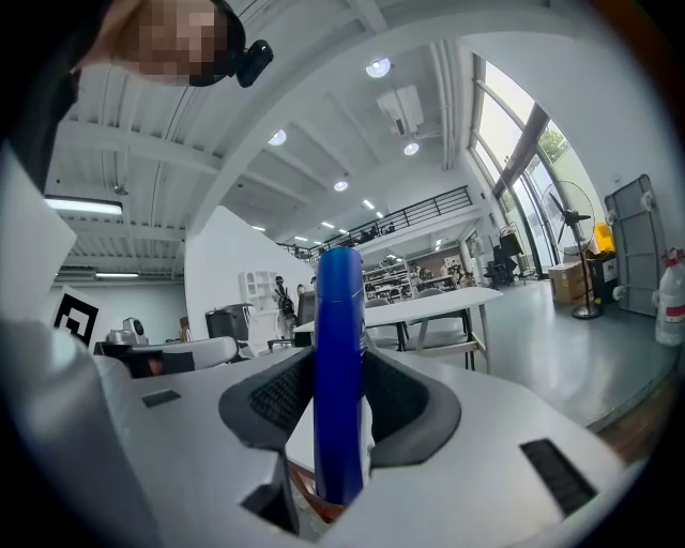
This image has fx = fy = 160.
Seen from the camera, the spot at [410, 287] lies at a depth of 17.8 feet.
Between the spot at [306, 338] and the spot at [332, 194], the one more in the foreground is the spot at [306, 338].
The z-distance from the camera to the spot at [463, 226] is 15.9 feet.
